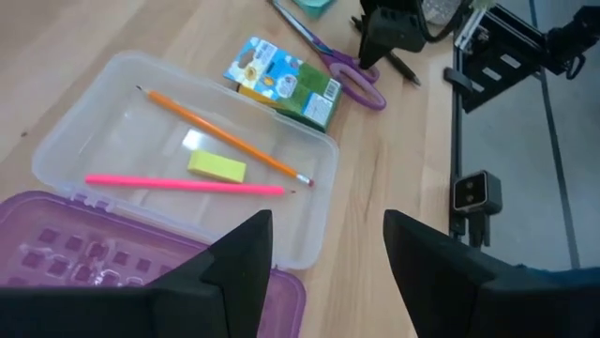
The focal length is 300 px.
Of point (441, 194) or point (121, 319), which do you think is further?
point (441, 194)

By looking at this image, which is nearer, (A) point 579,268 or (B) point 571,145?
(A) point 579,268

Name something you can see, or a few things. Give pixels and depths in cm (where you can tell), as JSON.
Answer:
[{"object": "orange pencil", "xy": [236, 143], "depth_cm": 29.3}, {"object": "clear tray", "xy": [80, 123]}, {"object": "pink pencil", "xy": [183, 184], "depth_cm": 25.8}]

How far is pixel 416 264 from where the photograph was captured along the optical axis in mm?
82

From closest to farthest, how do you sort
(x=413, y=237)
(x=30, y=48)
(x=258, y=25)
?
(x=413, y=237) < (x=30, y=48) < (x=258, y=25)

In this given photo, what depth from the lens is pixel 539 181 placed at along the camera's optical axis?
1868 millimetres

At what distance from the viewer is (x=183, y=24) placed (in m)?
0.333

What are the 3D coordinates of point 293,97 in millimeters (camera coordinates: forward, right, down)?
(313, -9, -77)

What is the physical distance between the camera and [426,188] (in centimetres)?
37.3

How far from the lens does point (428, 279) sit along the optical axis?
7.6 centimetres

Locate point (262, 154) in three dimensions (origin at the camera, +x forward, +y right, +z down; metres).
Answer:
(0.297, -0.039, -0.017)

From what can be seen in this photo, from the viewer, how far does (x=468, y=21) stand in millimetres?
523

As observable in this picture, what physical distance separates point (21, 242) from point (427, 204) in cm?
37.8

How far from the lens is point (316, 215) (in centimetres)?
28.9

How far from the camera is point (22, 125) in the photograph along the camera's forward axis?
0.238 m

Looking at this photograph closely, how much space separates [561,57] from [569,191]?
1833mm

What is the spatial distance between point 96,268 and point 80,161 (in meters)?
0.086

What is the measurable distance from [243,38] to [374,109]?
183 mm
